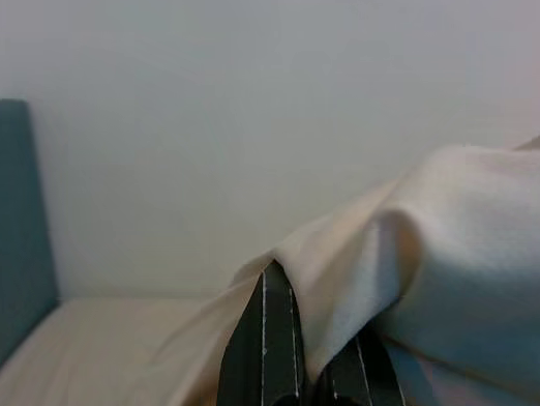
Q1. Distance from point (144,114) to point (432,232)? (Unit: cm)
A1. Roughly 81.8cm.

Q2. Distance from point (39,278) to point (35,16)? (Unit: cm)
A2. Roughly 51.1cm.

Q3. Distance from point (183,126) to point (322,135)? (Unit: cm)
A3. Roughly 27.1cm.

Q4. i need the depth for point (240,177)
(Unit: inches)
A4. Roughly 33.4in.

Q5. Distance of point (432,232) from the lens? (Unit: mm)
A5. Roughly 71mm.

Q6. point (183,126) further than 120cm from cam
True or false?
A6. False.

